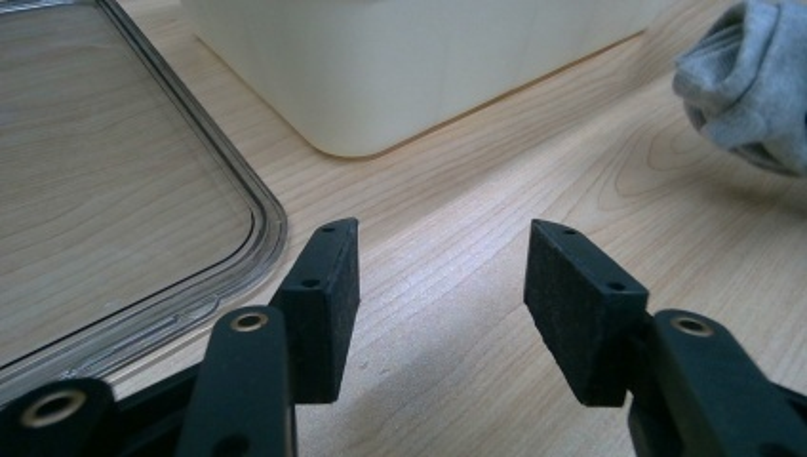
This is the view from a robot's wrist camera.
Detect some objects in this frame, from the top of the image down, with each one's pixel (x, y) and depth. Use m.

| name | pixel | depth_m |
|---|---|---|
| white plastic container | [353, 77] | 0.154 |
| gray cloth | [743, 84] | 0.132 |
| clear plastic lid | [128, 218] | 0.160 |

